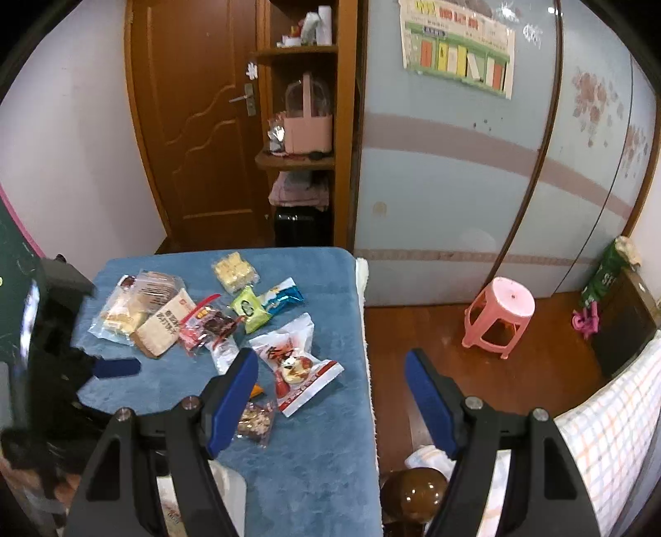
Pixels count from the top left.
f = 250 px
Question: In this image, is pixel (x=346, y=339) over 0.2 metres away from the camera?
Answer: yes

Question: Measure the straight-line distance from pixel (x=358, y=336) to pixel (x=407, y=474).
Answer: roughly 0.260 metres

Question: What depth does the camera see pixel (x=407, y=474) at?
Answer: roughly 0.319 metres

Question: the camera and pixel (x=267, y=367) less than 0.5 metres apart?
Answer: yes

